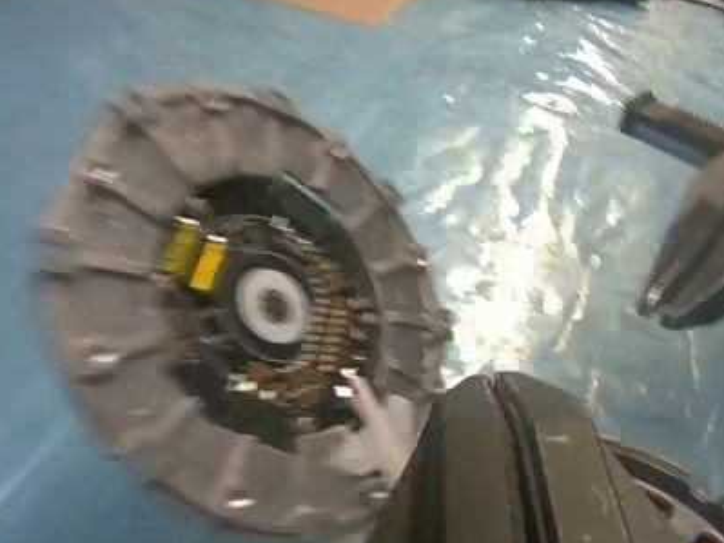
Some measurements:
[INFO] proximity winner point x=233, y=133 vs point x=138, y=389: Point x=138, y=389
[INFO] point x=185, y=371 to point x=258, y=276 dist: 2.8cm
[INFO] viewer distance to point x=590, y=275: 30.0cm
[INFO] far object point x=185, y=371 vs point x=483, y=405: Point x=185, y=371
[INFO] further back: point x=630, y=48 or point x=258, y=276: Point x=630, y=48
